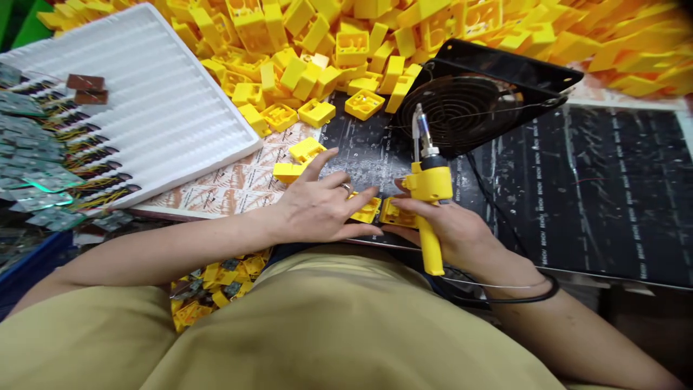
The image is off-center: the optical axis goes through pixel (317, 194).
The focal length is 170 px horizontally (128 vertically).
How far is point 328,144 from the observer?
27.0 cm

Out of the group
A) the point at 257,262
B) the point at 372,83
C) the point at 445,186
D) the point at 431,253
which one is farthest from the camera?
the point at 257,262

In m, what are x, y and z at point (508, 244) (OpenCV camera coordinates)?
(0.246, 0.085, 0.222)

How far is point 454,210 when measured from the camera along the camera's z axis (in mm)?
173

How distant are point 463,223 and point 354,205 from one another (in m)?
0.100

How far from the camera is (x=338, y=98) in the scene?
29.5cm

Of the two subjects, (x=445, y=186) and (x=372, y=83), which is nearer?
(x=445, y=186)

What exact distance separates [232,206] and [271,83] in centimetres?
24.0

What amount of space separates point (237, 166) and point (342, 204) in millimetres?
196

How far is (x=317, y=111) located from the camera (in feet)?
0.867

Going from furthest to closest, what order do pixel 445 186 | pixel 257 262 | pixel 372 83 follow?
pixel 257 262, pixel 372 83, pixel 445 186

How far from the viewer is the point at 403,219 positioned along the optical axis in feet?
0.743

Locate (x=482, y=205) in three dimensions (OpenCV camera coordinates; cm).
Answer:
(22.1, 2.1, 23.1)

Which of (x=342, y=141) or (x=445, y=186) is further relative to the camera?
(x=342, y=141)

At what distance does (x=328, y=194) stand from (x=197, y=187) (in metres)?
0.222

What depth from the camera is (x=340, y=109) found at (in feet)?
0.943

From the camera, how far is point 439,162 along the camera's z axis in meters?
0.148

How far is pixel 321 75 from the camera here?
0.243 metres

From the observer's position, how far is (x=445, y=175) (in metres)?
0.146

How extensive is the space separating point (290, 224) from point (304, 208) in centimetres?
2.5

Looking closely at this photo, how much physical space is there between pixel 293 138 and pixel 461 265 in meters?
0.300

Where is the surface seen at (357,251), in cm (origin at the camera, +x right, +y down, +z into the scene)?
(7.7, 14.7, 33.1)
